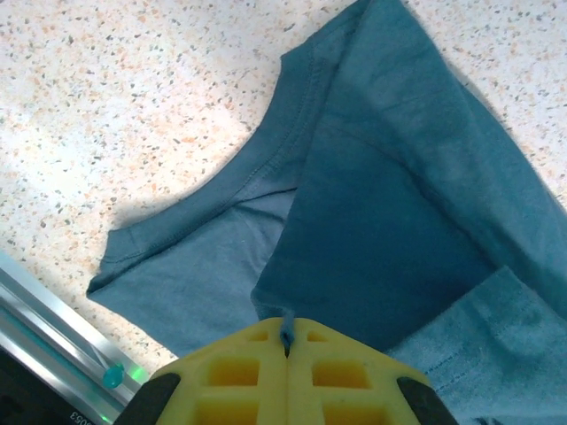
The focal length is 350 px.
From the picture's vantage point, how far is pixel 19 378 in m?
0.227

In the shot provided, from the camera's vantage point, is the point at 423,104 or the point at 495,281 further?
the point at 423,104

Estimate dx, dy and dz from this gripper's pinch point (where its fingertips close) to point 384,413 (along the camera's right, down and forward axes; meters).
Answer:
(0.015, -0.001, -0.037)

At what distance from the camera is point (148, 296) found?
21.9cm

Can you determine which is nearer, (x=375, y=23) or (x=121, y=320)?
(x=375, y=23)

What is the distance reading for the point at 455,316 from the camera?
0.477 feet

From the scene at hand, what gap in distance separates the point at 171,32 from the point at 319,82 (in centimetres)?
9.5

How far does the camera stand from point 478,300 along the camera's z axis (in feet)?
0.478

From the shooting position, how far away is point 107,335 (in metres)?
0.230

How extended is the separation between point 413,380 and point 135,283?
0.632 feet

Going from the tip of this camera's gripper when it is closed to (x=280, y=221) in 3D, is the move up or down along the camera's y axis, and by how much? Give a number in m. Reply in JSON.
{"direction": "up", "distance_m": 0.028}

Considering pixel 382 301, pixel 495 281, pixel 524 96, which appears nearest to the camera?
pixel 495 281

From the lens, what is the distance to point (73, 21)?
206 millimetres

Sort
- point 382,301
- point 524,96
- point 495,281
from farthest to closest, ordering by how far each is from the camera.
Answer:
point 524,96 > point 382,301 > point 495,281

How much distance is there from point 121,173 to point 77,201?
0.034m

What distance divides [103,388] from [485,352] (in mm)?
253

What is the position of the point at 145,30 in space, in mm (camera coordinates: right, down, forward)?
(-84, -110, 208)

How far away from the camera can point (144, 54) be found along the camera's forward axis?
210 mm

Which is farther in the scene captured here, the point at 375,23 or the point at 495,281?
the point at 375,23

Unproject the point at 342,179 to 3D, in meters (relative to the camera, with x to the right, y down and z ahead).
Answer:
(0.036, -0.020, 0.213)

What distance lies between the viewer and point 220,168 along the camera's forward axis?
0.220 m

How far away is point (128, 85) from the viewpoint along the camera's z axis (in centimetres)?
21.2

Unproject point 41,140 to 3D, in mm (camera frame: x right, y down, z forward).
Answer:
(-152, -45, 214)

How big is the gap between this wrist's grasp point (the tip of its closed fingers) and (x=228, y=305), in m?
0.141

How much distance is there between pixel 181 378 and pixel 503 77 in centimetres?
25.2

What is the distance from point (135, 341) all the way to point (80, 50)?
18.9 centimetres

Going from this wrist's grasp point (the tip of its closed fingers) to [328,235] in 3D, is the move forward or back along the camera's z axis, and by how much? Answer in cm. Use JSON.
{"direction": "forward", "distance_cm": 11.6}
